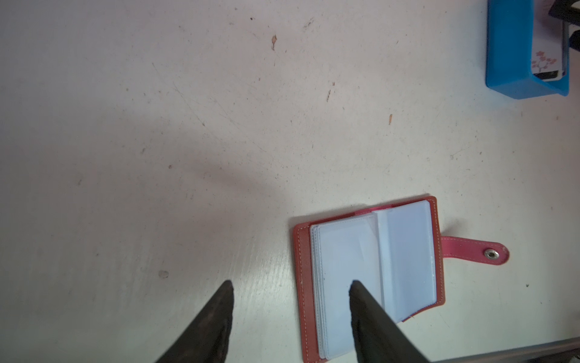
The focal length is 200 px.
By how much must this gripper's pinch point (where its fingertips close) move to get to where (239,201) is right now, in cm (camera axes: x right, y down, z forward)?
(-3.5, -3.6, 4.6)

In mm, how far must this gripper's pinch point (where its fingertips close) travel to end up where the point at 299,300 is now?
66

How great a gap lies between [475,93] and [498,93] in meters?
0.052

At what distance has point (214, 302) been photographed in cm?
7.8

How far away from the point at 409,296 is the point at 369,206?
8.9cm

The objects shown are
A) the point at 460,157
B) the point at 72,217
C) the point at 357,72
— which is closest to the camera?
the point at 72,217

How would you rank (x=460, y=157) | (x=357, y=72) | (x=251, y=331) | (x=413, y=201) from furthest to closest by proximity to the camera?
(x=460, y=157), (x=413, y=201), (x=357, y=72), (x=251, y=331)

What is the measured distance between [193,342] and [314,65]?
172mm

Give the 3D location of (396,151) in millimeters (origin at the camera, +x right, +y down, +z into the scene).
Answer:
(99, -24, 193)

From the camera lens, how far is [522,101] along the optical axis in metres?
0.280

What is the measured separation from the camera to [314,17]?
16.3cm

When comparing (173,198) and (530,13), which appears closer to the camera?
(173,198)

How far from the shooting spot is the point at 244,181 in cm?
14.2

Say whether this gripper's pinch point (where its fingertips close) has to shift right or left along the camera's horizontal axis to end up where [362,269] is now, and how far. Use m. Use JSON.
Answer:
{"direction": "right", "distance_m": 0.058}

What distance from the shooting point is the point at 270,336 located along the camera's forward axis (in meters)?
0.146

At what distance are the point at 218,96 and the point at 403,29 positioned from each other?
190mm

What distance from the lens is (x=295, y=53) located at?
15.7 cm

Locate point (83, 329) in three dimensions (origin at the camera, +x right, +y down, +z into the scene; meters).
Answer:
(-0.113, 0.076, 0.110)

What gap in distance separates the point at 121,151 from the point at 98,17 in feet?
0.232

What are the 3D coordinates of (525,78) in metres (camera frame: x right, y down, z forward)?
(0.249, -0.099, 0.215)

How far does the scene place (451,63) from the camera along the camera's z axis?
0.225 metres

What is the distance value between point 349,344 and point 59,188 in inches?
8.34

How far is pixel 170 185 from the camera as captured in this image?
0.125 meters

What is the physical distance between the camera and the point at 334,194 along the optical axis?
167 mm

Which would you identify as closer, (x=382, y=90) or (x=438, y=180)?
(x=382, y=90)

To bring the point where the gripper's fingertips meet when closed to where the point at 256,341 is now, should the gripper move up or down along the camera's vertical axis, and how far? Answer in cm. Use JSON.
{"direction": "down", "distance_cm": 5.6}

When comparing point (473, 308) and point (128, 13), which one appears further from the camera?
point (473, 308)
